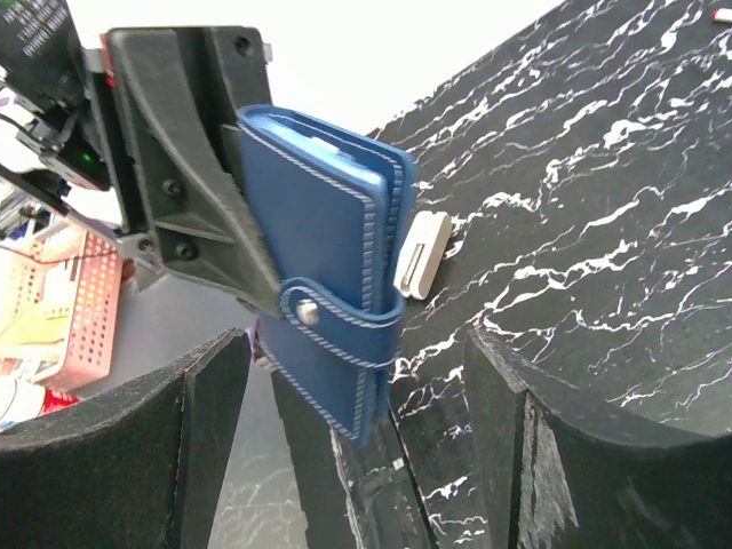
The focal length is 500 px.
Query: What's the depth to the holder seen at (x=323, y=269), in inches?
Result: ~6.2 in
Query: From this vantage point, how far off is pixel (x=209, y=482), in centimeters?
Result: ~11.4 cm
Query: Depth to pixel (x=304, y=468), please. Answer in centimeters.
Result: ~51.3 cm
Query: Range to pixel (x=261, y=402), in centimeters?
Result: ~58.8 cm
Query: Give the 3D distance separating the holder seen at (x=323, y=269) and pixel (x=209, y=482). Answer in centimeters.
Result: ~7.0 cm
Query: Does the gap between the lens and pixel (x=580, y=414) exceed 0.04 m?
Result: yes
